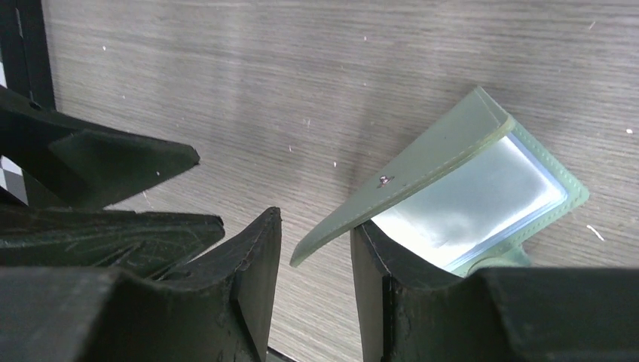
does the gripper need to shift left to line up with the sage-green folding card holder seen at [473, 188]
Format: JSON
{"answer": false}

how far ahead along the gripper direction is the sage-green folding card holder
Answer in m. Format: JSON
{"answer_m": 0.018}

